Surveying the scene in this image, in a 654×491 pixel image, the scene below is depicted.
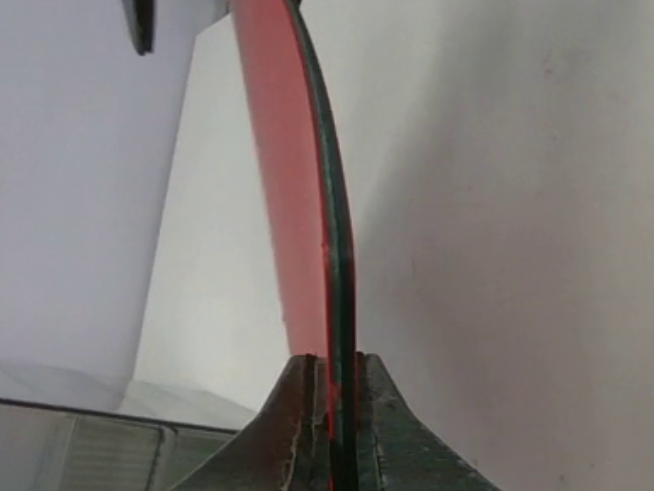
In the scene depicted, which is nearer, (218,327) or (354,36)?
(354,36)

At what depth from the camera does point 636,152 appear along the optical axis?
342 millimetres

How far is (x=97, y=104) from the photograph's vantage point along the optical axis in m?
0.686

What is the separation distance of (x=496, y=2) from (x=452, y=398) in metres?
0.234

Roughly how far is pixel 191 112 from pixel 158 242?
130 millimetres

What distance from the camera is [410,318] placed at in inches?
16.98

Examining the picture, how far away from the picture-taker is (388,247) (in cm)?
46.2

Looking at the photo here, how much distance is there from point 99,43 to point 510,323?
49.3 centimetres

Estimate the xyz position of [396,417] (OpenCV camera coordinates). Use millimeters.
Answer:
(10, 25, 104)

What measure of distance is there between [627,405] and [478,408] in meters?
0.083

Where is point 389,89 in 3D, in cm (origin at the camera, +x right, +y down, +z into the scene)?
(4.3, -10.5, 50.1)

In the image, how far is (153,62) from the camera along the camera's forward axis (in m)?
0.727

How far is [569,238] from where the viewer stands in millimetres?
358

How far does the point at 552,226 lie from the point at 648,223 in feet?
0.167

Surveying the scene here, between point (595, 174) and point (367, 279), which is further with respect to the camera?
point (367, 279)

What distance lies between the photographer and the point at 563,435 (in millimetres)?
334

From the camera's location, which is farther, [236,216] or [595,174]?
[236,216]

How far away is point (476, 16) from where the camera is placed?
0.452m

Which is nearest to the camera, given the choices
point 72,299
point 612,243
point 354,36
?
point 612,243

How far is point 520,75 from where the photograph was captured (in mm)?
411

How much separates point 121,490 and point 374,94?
0.982ft

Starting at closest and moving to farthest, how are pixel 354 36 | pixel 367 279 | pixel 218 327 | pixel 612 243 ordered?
pixel 612 243 → pixel 367 279 → pixel 354 36 → pixel 218 327

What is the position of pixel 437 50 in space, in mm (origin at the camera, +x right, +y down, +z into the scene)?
(71, -124, 473)
